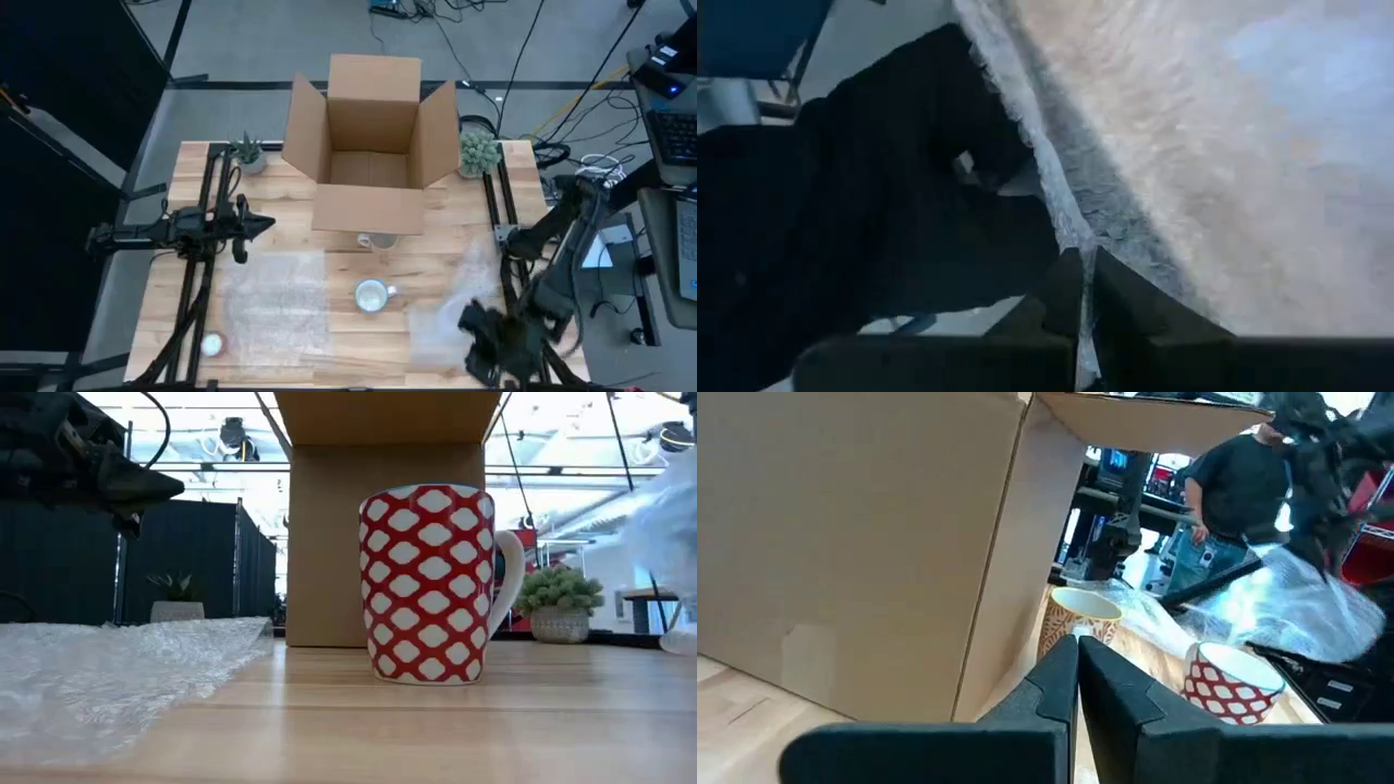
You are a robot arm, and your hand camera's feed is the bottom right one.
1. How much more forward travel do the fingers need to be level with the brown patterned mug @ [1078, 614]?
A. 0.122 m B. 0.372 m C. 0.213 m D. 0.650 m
C. 0.213 m
